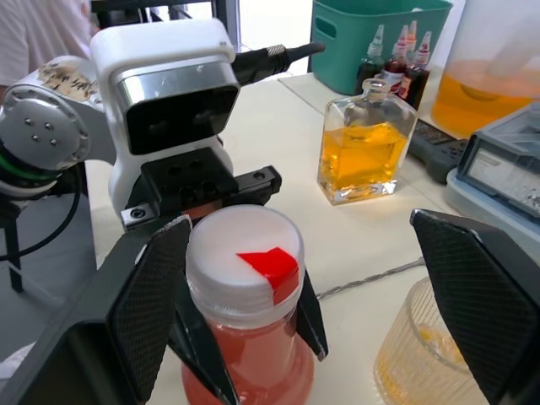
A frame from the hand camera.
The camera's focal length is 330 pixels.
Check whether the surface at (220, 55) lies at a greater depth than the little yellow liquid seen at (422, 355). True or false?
False

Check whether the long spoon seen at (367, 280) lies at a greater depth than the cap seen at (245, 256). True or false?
True

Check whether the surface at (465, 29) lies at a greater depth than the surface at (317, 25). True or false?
False

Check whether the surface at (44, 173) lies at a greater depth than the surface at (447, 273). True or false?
True

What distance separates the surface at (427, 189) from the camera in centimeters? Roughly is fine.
44

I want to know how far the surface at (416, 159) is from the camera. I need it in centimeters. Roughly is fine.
48

